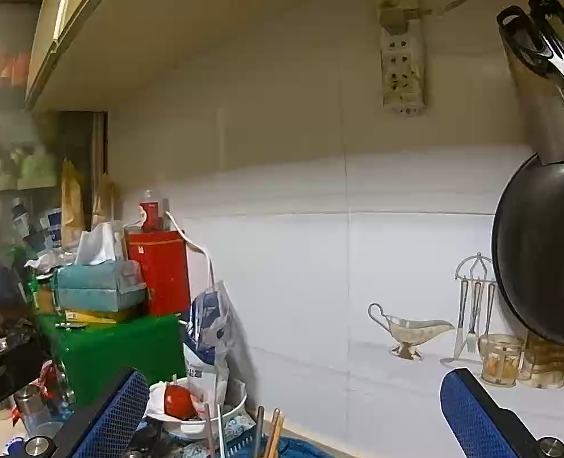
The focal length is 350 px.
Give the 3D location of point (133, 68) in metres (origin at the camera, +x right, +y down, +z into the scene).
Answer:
(-0.365, -0.408, 0.753)

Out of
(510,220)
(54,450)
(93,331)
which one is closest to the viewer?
(54,450)

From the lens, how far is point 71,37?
0.523m

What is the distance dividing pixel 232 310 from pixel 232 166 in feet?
0.974

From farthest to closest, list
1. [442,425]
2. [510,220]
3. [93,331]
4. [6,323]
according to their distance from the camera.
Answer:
[6,323] > [93,331] > [442,425] > [510,220]

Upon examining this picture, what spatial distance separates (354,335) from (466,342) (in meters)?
0.181

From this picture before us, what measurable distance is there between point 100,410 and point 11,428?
0.918 metres

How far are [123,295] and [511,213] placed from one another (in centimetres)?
70.9

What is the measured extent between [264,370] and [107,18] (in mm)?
755

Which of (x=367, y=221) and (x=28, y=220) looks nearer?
(x=367, y=221)

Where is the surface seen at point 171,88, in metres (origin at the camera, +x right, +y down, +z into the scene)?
(-0.279, -0.364, 0.809)

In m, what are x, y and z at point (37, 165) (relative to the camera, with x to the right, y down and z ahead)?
(-0.805, -0.237, 0.942)

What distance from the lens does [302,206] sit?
579 mm

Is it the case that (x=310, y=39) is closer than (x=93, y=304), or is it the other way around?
(x=310, y=39)

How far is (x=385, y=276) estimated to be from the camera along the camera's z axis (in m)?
0.491

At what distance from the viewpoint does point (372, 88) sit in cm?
47.7

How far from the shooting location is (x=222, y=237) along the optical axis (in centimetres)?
71.6

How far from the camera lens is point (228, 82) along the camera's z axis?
26.43 inches

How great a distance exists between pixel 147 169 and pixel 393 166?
0.677m

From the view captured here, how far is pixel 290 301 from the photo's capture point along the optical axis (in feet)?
2.007

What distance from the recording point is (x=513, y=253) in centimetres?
31.7

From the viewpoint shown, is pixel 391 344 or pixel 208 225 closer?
pixel 391 344

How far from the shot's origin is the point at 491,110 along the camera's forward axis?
371 mm
